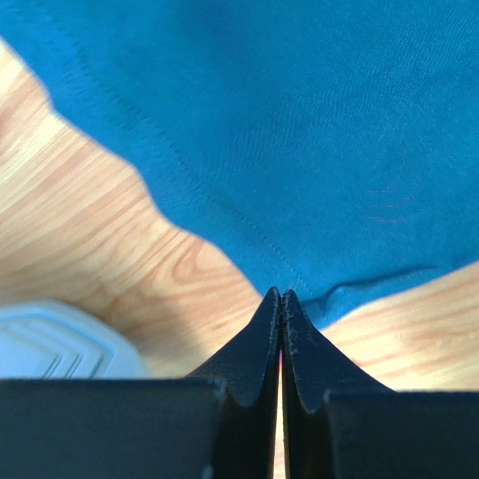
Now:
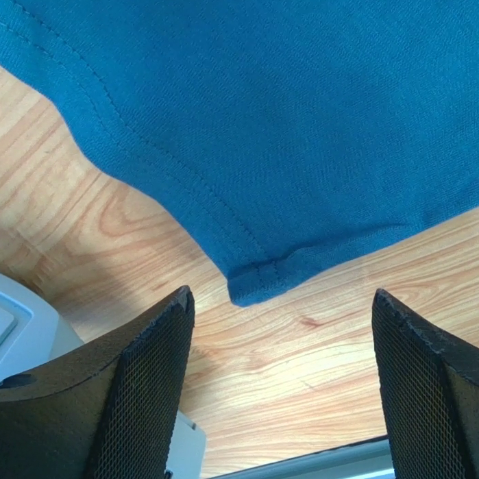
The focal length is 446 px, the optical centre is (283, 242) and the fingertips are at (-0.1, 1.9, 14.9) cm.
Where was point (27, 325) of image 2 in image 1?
[112, 360]
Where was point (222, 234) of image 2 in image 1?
[273, 275]
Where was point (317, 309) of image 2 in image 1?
[359, 349]
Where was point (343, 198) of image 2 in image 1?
[381, 244]
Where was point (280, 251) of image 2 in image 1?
[324, 290]
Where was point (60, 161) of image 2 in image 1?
[146, 220]
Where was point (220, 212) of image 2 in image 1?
[273, 256]
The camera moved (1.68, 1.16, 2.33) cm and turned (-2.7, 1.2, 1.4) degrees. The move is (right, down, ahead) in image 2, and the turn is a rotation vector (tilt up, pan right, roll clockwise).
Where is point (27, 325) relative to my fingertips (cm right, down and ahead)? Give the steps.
Same point in image 1: (112, 360)
Lens distortion: small
Without the rotation = (112, 360) rotated by (2.7, -1.2, -1.4) degrees = (106, 343)
Shift in x = 106 - 27 = 79 px
Pixels from centre = 106 - 283 = -177 px
Depth = (focal length · move right - pixels from centre · move ahead) / shift = (446 · 1.68 - (-177) · 2.33) / 79 = (749.28 - (-412.41)) / 79 = 1161.69 / 79 = 14.7 cm
Right of the camera = (x - centre x) · depth / focal length = (27 - 283) · 14.7 / 446 = -8.4 cm
Down from the camera = (y - centre y) · depth / focal length = (325 - 242) · 14.7 / 446 = 2.7 cm
Offset = (right, down, depth) - fingertips = (-8.4, 2.7, 14.7) - (-0.1, 1.9, 14.9) = (-8.3, 0.8, -0.2) cm
Between the fingers? no
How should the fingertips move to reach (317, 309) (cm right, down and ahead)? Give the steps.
Same point in image 1: (359, 349)
Lens distortion: small
Without the rotation = (359, 349) rotated by (2.7, -1.2, -1.4) degrees = (351, 325)
Shift in x = 351 - 317 = 34 px
Pixels from centre = 351 - 283 = 68 px
Depth = (focal length · move right - pixels from centre · move ahead) / shift = (446 · 1.68 - 68 · 2.33) / 34 = (749.28 - 158.44) / 34 = 590.84 / 34 = 17.4 cm
Right of the camera = (x - centre x) · depth / focal length = (317 - 283) · 17.4 / 446 = 1.3 cm
Down from the camera = (y - centre y) · depth / focal length = (309 - 242) · 17.4 / 446 = 2.6 cm
Offset = (right, down, depth) - fingertips = (1.3, 2.6, 17.4) - (-0.1, 1.9, 14.9) = (1.4, 0.7, 2.5) cm
Between the fingers? no
